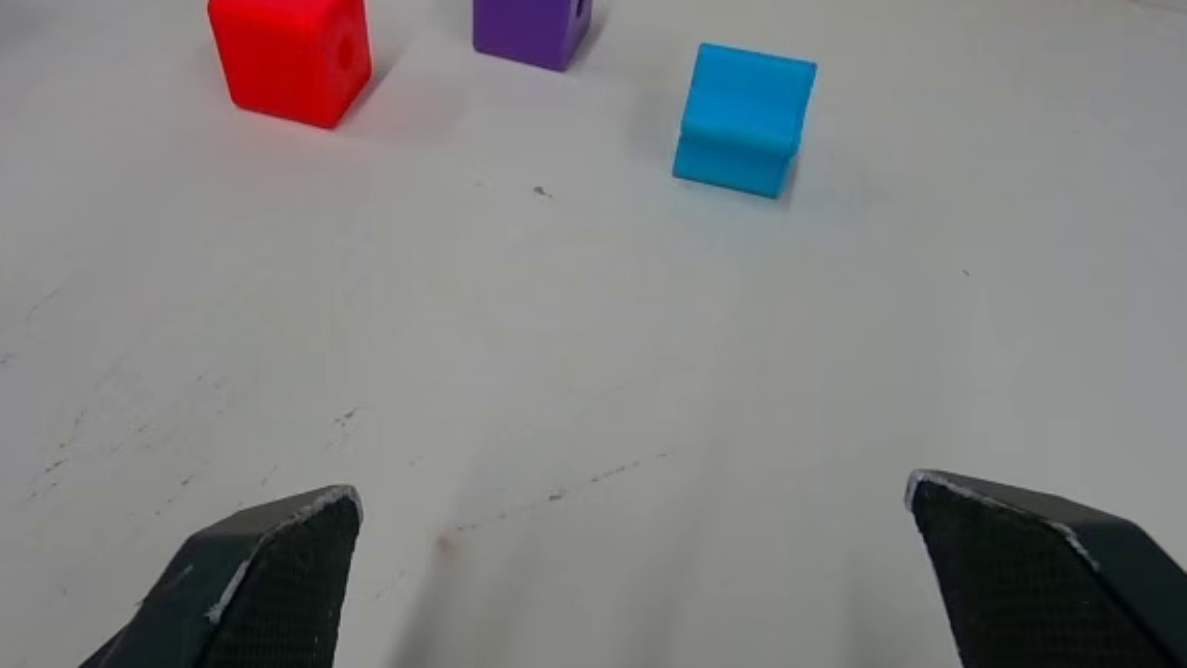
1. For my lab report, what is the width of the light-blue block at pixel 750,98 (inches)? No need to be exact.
Looks like 1 in.
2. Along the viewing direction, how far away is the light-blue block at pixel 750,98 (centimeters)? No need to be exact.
The light-blue block at pixel 750,98 sits about 20 cm away.
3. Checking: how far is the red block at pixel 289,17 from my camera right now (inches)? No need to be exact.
Depth: 8 in.
